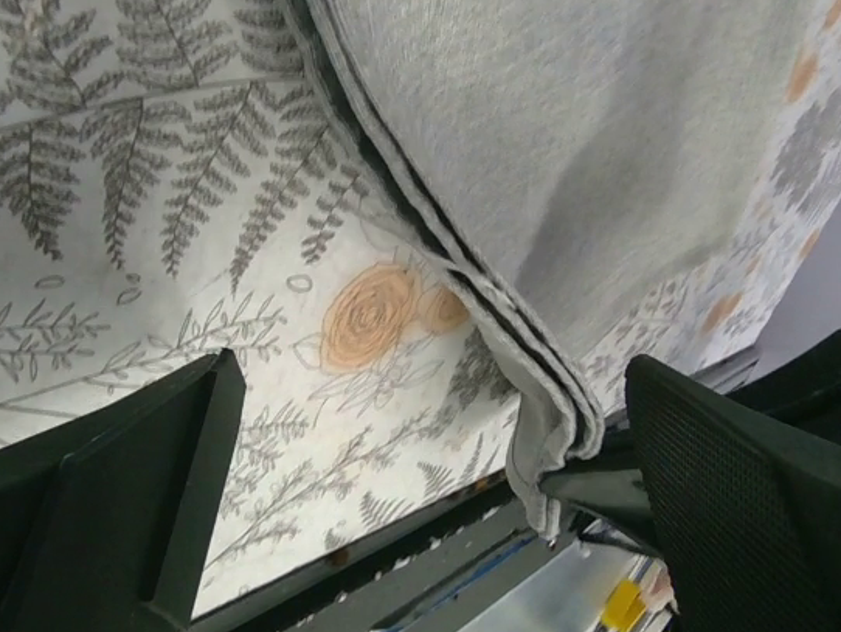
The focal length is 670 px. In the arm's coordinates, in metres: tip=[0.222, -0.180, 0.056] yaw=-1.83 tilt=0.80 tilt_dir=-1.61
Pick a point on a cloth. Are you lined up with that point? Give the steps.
Cloth: pixel (556, 38)
Spot straight below the gripper: (302, 265)
Error right in the picture ≈ 0.089 m
Error up in the picture ≈ 0.038 m
Picture right, in the arm's axes = (cos(yaw), sin(yaw)) = (cos(-1.83), sin(-1.83)) = (-0.256, -0.967)
Picture up, in the arm's axes = (-sin(yaw), cos(yaw)) = (0.967, -0.256)
Move = error right × picture right + error up × picture up = 0.089 × (-0.256, -0.967) + 0.038 × (0.967, -0.256) = (0.014, -0.096) m
Goal = tip + move = (0.222, -0.180) + (0.014, -0.096) = (0.236, -0.276) m
Distance to move = √(0.014² + (-0.096)²) = 0.097 m
Lined up (within 0.02 m)? 0.097 ≥ 0.02, so no
